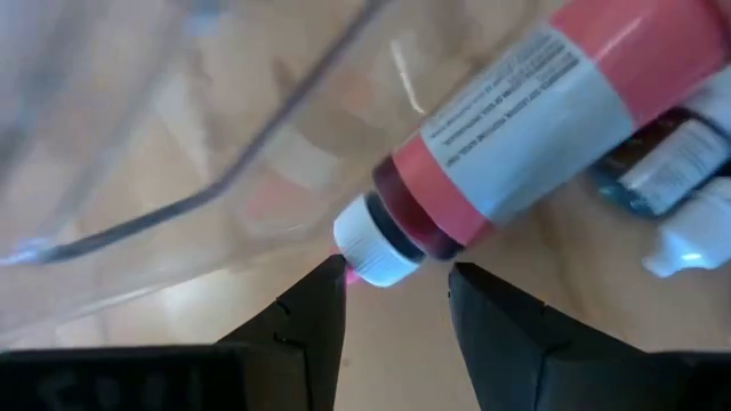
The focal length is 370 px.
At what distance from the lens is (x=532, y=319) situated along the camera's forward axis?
7.0 centimetres

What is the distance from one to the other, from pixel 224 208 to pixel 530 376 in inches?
5.85

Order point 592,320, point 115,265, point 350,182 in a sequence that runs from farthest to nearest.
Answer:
point 115,265 → point 350,182 → point 592,320

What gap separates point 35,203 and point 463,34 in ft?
0.916

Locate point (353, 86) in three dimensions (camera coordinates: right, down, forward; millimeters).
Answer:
(-6, -49, 148)

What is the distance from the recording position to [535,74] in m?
0.087

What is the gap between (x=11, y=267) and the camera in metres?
0.249

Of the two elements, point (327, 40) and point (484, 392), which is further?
point (327, 40)

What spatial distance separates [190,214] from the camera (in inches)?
7.20

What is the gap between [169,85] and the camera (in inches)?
7.48

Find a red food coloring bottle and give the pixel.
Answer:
[501,148]

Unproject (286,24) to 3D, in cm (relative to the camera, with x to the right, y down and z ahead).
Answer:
(-3.6, -8.1, 16.1)

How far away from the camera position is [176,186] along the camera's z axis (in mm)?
187

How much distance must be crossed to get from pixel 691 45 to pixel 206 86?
0.182m

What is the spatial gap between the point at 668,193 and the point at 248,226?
151 mm

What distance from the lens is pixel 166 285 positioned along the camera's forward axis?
189mm

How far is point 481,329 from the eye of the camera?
8.4cm

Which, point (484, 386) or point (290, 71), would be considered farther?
point (290, 71)
